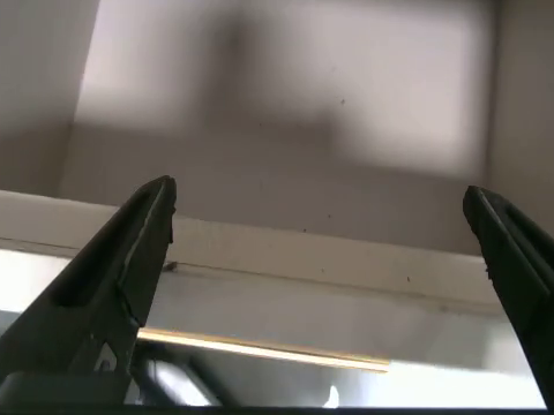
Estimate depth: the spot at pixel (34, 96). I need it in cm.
Somewhere near 24.6 cm.

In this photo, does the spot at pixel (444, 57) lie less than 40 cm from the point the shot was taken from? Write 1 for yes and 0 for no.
1

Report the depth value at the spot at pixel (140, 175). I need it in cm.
28.7 cm.

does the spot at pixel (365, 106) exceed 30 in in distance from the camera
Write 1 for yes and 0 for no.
0

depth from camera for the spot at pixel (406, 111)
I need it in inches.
That's 11.6 in.

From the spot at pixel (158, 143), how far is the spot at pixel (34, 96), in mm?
Around 82 mm, point to point.

